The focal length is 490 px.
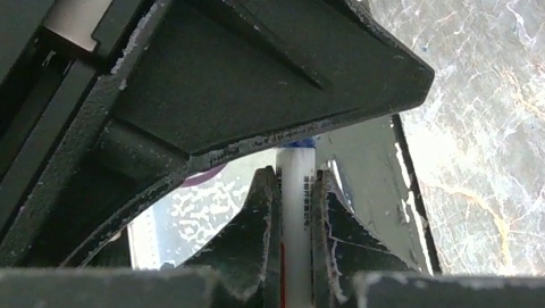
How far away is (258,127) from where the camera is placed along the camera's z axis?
0.395ft

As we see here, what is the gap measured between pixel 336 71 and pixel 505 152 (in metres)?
0.168

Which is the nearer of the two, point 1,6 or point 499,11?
point 1,6

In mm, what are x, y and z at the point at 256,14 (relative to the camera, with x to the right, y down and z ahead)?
(-4, -34, 120)

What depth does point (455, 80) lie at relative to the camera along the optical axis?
27.9 centimetres

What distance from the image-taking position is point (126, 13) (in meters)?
0.095

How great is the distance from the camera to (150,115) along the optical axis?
0.358 ft

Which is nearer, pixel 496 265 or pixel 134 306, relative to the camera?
pixel 134 306

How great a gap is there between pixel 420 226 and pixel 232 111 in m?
0.225

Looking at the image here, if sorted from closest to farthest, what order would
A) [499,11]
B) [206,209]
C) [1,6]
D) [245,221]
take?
[1,6]
[245,221]
[499,11]
[206,209]

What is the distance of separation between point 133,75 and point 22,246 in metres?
0.040

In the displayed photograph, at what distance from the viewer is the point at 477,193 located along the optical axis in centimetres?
27.2

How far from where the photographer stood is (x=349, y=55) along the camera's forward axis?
131 mm

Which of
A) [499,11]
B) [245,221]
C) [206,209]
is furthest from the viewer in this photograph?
[206,209]

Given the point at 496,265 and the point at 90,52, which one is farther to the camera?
the point at 496,265

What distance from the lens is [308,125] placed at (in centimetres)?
12.5

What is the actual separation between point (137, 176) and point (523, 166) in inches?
8.41

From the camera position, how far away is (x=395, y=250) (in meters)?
0.327

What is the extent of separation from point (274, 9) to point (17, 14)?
0.059m

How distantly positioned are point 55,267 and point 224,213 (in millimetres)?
425

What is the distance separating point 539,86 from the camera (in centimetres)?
23.8

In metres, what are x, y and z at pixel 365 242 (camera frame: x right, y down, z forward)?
(0.017, 0.016, 0.090)

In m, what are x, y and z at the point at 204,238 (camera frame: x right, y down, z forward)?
(-0.074, 0.094, 0.564)
